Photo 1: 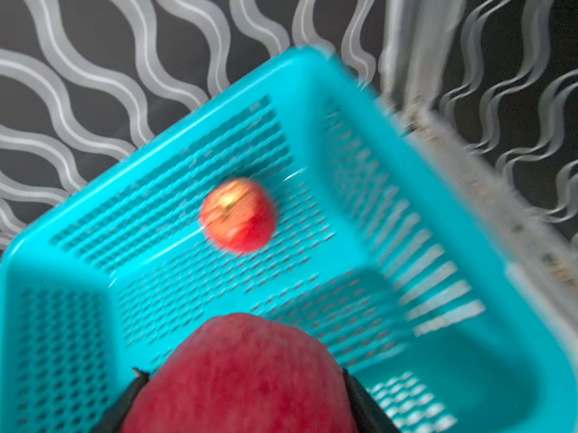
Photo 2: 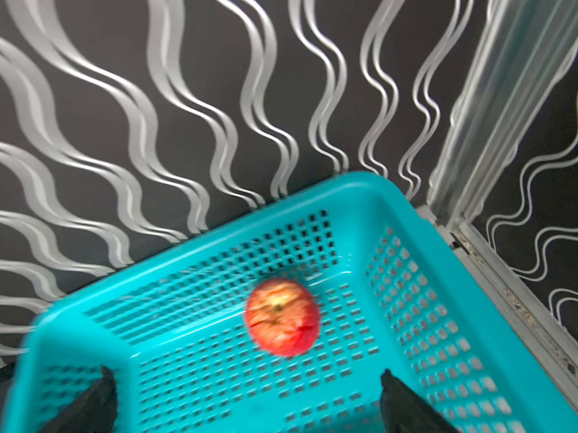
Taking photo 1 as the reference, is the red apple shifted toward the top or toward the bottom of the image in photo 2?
Toward the bottom

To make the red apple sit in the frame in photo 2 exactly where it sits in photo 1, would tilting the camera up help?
No

